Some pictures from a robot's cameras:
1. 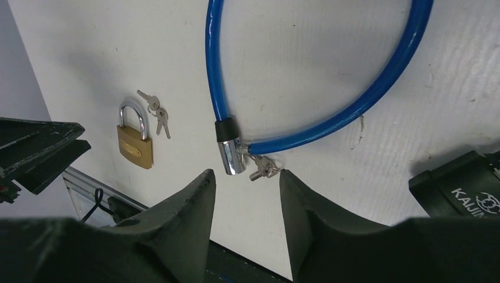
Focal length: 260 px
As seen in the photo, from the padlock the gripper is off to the right.
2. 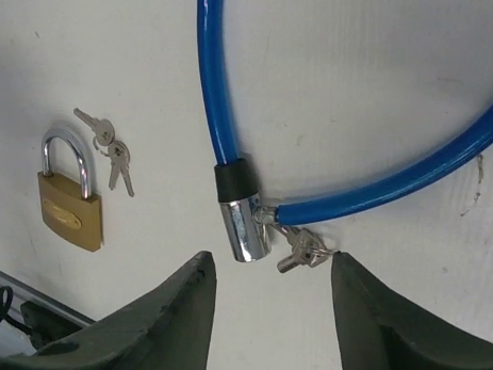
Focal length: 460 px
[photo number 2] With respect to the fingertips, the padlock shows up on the left side of the frame.
